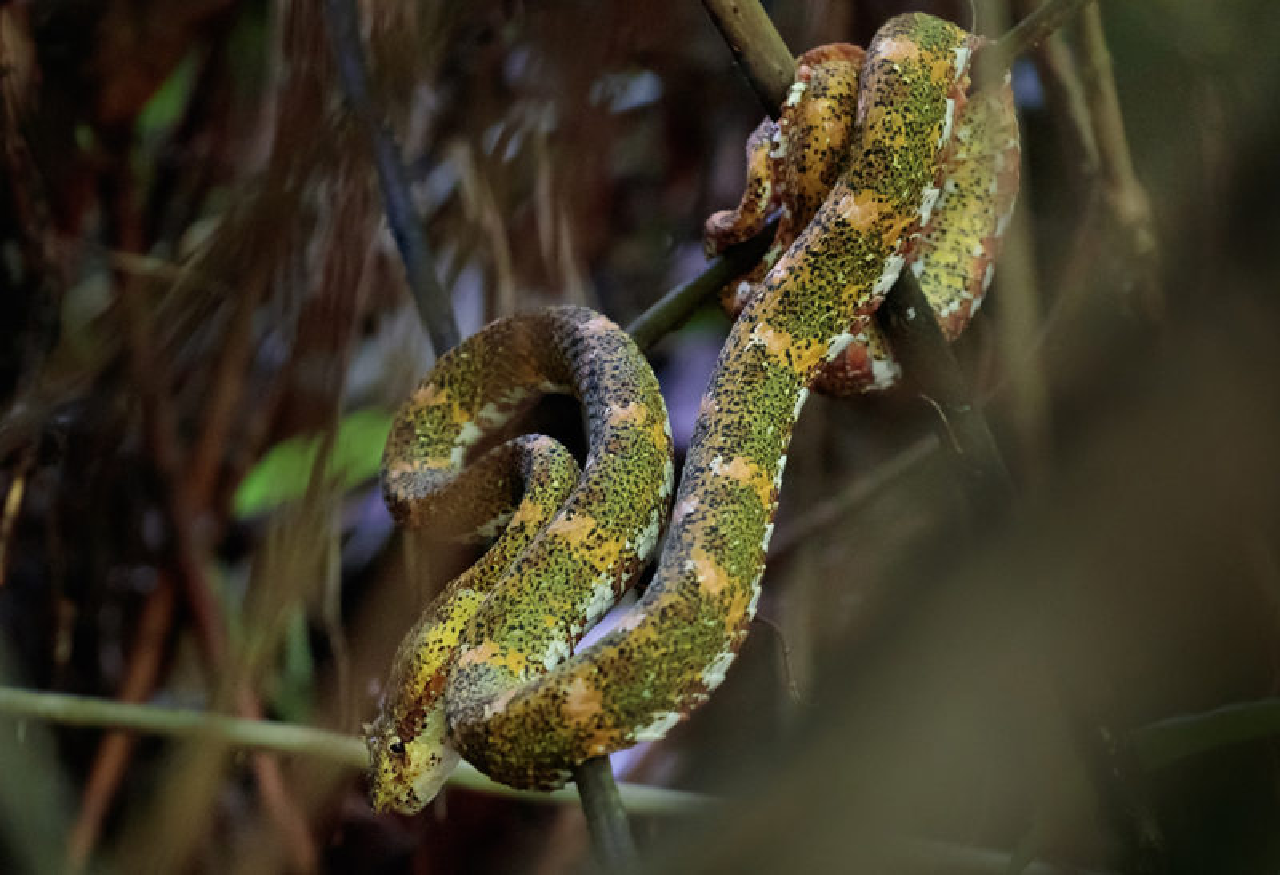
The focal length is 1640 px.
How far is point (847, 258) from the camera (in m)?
0.309
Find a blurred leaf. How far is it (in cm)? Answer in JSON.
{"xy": [301, 461], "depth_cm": 46.3}
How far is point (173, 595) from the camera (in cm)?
47.9
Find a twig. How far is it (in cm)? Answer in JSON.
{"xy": [943, 387], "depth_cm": 30.6}
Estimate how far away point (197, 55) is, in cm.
54.6
